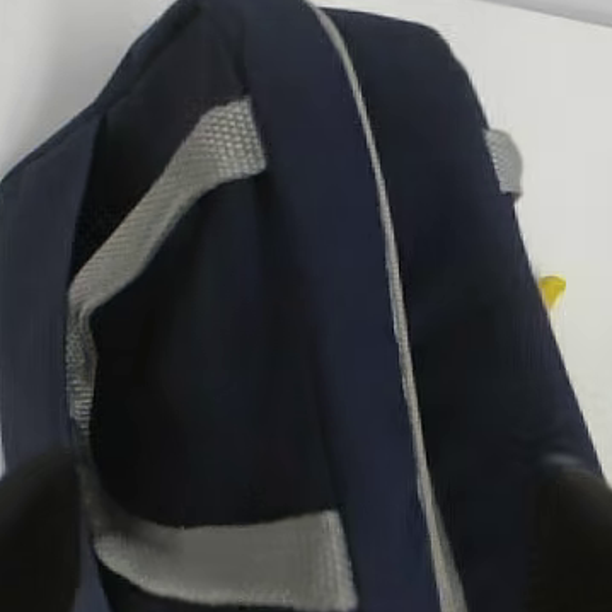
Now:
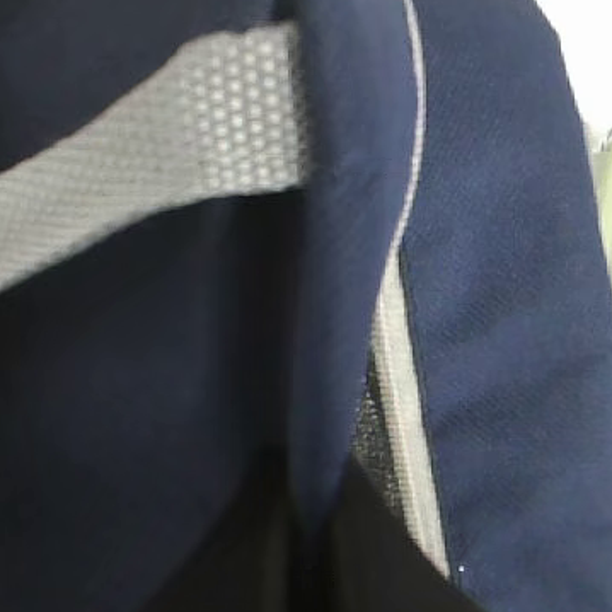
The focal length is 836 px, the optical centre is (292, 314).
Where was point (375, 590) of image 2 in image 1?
on the gripper
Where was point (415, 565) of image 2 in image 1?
on the gripper
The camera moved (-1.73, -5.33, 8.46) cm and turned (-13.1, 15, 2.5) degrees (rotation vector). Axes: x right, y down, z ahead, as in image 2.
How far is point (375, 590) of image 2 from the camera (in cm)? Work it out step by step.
Match in image 1: it moves with the camera, so can't triangulate
Estimated depth ≈ 8.0 cm
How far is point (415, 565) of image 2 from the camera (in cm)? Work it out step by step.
Match in image 1: it moves with the camera, so can't triangulate
Estimated depth ≈ 8.6 cm
